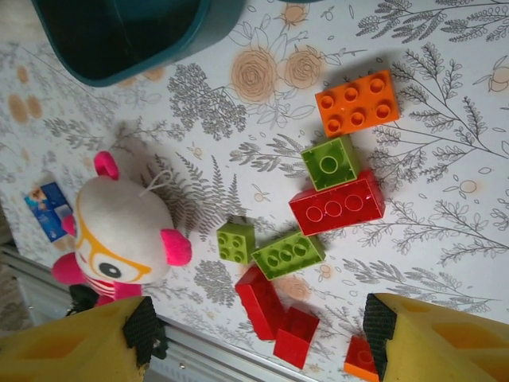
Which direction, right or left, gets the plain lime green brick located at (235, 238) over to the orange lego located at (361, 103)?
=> Right.
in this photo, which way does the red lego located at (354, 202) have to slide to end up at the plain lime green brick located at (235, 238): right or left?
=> Left.
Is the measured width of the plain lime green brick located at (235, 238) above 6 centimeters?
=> No.
